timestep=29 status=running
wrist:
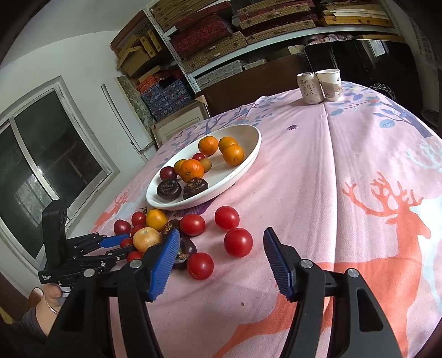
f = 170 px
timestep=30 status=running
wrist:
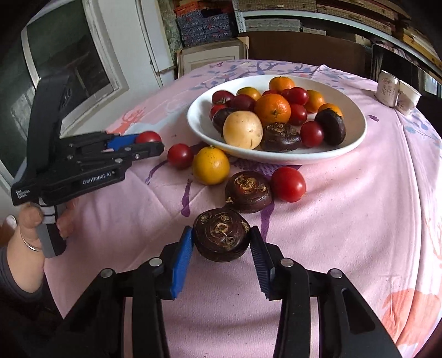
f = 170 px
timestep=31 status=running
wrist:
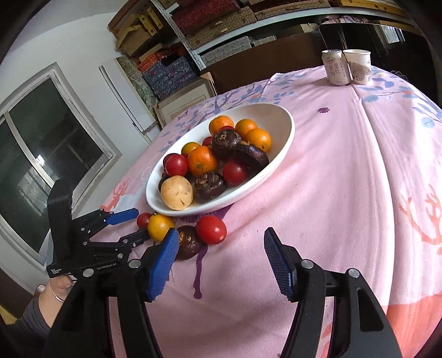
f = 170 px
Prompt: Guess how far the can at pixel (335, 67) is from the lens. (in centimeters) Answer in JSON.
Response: {"estimate_cm": 25.6}

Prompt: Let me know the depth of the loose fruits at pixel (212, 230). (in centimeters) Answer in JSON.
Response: {"estimate_cm": 16.0}

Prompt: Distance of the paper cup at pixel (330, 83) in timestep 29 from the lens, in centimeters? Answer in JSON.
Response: {"estimate_cm": 31.6}

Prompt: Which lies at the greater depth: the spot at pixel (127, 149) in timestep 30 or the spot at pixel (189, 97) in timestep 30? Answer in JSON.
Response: {"estimate": "spot at pixel (189, 97) in timestep 30"}

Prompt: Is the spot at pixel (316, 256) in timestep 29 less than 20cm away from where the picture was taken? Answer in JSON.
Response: {"estimate": true}

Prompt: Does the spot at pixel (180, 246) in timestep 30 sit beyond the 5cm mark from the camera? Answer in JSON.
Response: {"estimate": true}

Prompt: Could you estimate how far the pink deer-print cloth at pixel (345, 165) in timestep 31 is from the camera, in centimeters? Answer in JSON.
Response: {"estimate_cm": 15.4}

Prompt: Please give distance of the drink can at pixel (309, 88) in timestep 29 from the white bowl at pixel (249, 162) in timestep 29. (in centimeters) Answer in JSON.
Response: {"estimate_cm": 33.3}

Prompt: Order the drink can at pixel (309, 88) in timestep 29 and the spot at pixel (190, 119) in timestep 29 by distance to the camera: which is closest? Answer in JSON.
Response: {"estimate": "drink can at pixel (309, 88) in timestep 29"}

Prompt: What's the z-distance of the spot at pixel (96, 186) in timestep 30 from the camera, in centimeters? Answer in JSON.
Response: {"estimate_cm": 11.1}

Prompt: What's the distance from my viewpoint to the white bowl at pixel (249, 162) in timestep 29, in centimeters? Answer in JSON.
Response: {"estimate_cm": 23.6}

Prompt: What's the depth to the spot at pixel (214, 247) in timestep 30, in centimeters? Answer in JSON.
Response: {"estimate_cm": 11.1}

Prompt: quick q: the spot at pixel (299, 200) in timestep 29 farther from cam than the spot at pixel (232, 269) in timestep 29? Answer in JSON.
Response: {"estimate": true}

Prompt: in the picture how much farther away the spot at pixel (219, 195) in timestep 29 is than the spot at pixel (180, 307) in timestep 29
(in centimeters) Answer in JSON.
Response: {"estimate_cm": 12.7}

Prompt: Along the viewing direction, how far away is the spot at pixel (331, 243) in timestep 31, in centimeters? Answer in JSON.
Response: {"estimate_cm": 11.4}

